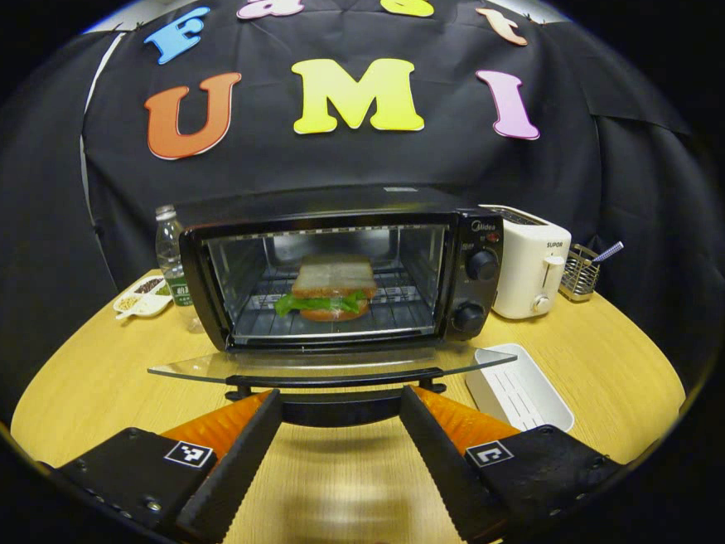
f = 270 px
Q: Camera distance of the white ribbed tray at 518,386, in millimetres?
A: around 231mm
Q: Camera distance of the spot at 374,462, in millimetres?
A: around 171mm
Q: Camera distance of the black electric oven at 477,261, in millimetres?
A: around 240mm
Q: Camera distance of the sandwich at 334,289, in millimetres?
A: around 297mm
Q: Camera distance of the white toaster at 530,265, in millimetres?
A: around 305mm
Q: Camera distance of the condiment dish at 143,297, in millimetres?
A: around 388mm
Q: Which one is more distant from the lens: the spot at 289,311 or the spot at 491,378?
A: the spot at 289,311
